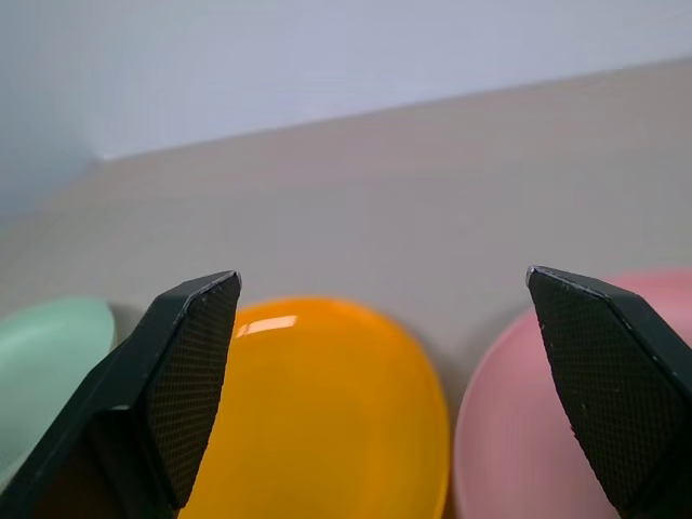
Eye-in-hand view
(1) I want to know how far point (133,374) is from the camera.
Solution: 6.0 cm.
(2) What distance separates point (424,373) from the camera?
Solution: 20.5 cm.
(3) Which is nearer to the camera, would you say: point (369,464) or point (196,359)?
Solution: Point (196,359).
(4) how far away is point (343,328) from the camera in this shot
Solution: 25.2 cm.
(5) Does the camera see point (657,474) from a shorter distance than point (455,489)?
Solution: Yes.
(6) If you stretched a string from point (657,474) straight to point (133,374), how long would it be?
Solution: 7.7 cm.
